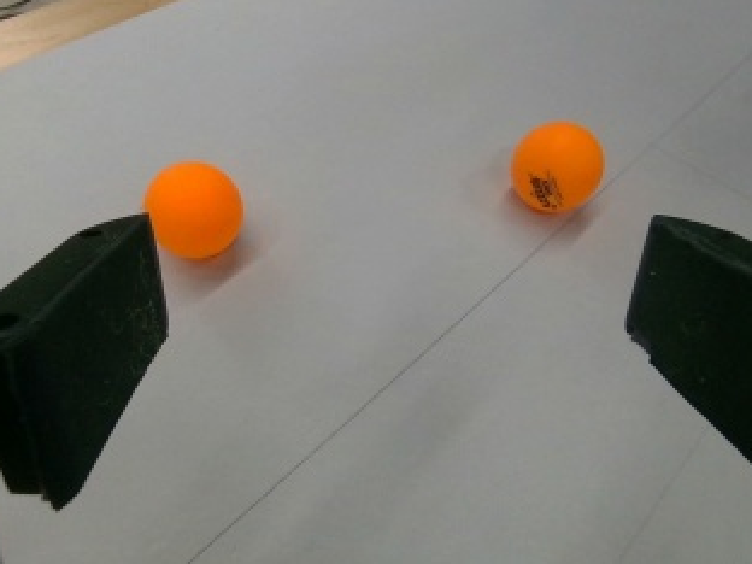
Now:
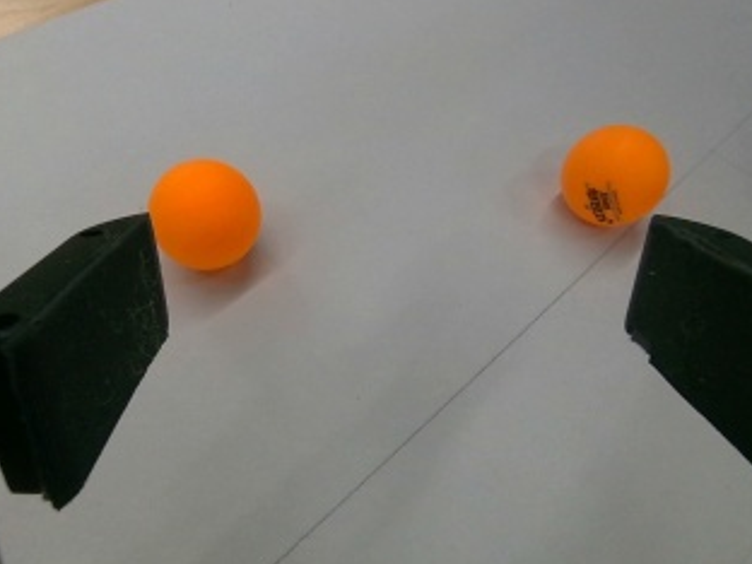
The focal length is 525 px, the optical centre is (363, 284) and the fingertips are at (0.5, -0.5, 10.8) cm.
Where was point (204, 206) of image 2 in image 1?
[193, 202]
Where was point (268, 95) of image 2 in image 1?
[252, 107]
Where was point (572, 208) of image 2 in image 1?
[521, 197]
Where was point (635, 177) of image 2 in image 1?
[572, 166]
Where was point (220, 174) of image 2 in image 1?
[207, 174]
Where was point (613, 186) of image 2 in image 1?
[552, 174]
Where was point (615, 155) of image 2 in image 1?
[555, 148]
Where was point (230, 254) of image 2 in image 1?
[216, 244]
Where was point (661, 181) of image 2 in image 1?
[597, 169]
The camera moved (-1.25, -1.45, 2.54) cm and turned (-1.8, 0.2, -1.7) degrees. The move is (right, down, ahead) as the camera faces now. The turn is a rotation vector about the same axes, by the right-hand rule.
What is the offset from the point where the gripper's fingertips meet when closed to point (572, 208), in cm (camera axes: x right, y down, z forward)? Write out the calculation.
Same point in image 1: (521, 197)
Lens distortion: small
Without the rotation = (521, 197) rotated by (1.8, -0.2, 1.7) degrees = (523, 185)
Shift in x = 523 - 572 = -49 px
Pixels from centre = 523 - 363 = 160 px
Depth = (focal length * move right - pixels from centre * move ahead) / shift = (525 * (-1.25) - 160 * 2.54) / (-49) = (-656.25 - 406.4) / (-49) = -1062.65 / (-49) = 21.7 cm
Right of the camera = (x - centre x) * depth / focal length = (572 - 363) * 21.7 / 525 = 8.6 cm
Down from the camera = (y - centre y) * depth / focal length = (208 - 284) * 21.7 / 525 = -3.1 cm
From the fingertips = (right, down, depth) - fingertips = (8.6, -3.1, 21.7) - (0.5, -0.5, 10.8) = (8.1, -2.6, 10.9) cm
If I closed now, would that point be between the fingertips? no
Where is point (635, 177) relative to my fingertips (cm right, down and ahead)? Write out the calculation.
Same point in image 1: (572, 166)
Lens distortion: small
Without the rotation = (572, 166) rotated by (1.8, -0.2, 1.7) degrees = (575, 155)
Shift in x = 575 - 635 = -60 px
Pixels from centre = 575 - 363 = 212 px
Depth = (focal length * move right - pixels from centre * move ahead) / shift = (525 * (-1.25) - 212 * 2.54) / (-60) = (-656.25 - 538.48) / (-60) = -1194.73 / (-60) = 19.9 cm
Right of the camera = (x - centre x) * depth / focal length = (635 - 363) * 19.9 / 525 = 10.3 cm
Down from the camera = (y - centre y) * depth / focal length = (177 - 284) * 19.9 / 525 = -4.1 cm
From the fingertips = (right, down, depth) - fingertips = (10.3, -4.1, 19.9) - (0.5, -0.5, 10.8) = (9.8, -3.6, 9.1) cm
If I closed now, would that point be between the fingertips? no
